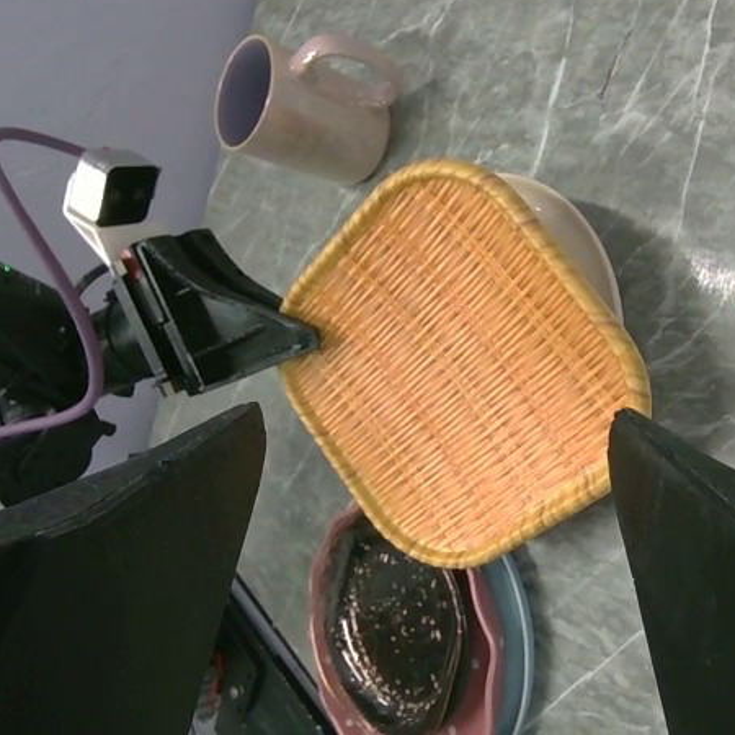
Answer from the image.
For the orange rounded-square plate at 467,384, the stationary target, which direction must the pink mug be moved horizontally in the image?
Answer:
right
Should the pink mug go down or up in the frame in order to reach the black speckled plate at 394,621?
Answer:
down
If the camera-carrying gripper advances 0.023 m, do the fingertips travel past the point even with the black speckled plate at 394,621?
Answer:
no
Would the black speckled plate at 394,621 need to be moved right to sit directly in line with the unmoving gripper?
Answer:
yes
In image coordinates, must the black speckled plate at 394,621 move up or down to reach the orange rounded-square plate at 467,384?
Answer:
up
